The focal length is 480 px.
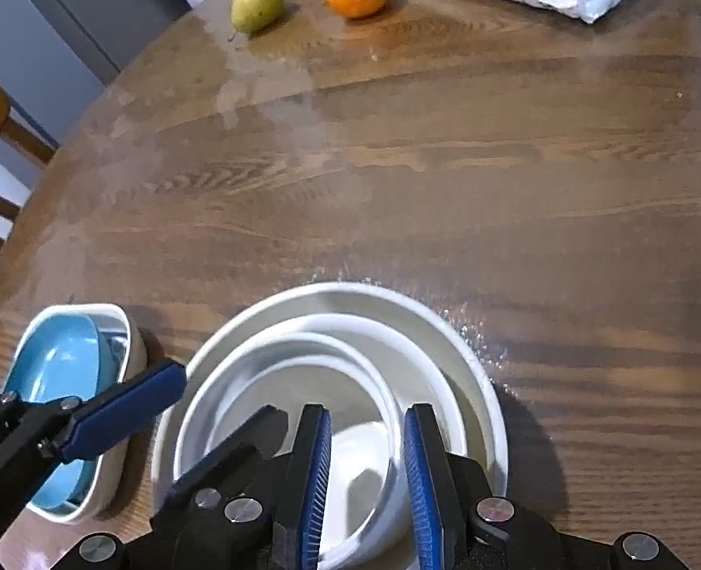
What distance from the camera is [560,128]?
10.20 inches

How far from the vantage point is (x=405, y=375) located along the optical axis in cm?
16.3

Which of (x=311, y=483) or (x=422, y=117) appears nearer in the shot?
(x=311, y=483)

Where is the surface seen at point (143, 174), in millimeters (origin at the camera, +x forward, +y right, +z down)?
(409, -191, -102)

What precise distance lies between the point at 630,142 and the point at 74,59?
51.21 inches

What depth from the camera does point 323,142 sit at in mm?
330

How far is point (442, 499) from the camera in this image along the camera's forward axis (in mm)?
86

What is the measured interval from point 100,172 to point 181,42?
23.1 centimetres

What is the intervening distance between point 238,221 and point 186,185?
0.084m

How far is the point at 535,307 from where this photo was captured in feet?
0.701

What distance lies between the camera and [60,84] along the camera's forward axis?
111.8cm

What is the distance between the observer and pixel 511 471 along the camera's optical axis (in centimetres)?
18.3

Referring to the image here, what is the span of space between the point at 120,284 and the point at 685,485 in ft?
1.236

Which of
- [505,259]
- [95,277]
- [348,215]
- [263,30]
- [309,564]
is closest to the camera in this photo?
[309,564]

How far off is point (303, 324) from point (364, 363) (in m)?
0.044

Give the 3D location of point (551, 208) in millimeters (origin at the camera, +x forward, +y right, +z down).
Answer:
(235, 105, -40)

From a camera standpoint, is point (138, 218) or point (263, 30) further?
point (263, 30)

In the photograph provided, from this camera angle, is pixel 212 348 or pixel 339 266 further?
pixel 339 266

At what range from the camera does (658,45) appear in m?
0.263

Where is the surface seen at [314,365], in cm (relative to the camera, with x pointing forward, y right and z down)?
(16.8, -1.3, 2.8)

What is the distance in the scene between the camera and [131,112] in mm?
501

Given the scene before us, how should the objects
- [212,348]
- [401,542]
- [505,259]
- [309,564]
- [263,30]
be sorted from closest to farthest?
[309,564]
[401,542]
[212,348]
[505,259]
[263,30]

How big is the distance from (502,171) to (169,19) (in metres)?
1.455
